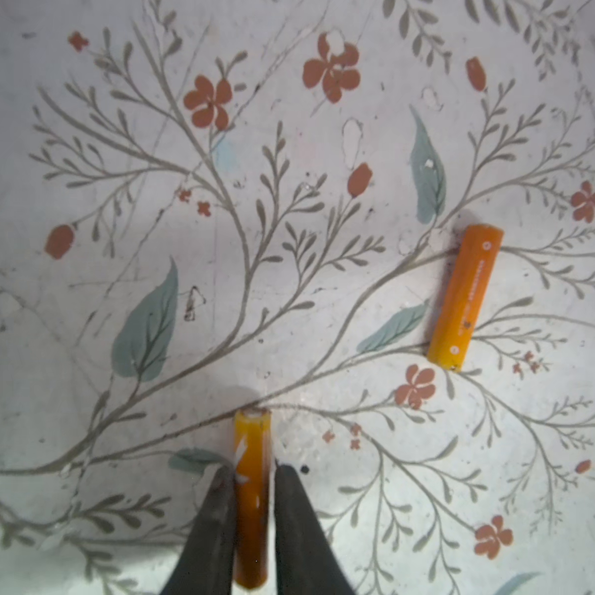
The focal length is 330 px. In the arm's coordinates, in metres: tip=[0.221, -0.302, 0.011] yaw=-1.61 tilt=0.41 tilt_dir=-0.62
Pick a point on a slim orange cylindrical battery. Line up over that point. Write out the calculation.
Slim orange cylindrical battery: pixel (252, 420)
Spot straight below the gripper: (245, 467)
Error right in the image ≈ 0.000 m
Error up in the image ≈ 0.018 m
Image right, in the arm's axes = (cos(yaw), sin(yaw)) = (cos(-1.61), sin(-1.61)) = (-0.039, -0.999)
Image up, in the arm's axes = (-sin(yaw), cos(yaw)) = (0.999, -0.039)
Move = error right * image right + error up * image up = 0.000 * (-0.039, -0.999) + 0.018 * (0.999, -0.039) = (0.018, -0.001) m
Goal = tip + move = (0.221, -0.302) + (0.018, -0.001) = (0.239, -0.303) m
Distance to move = sqrt(0.018^2 + (-0.001)^2) = 0.018 m
Lined up before moving (within 0.02 m)? 0.018 < 0.02, so yes
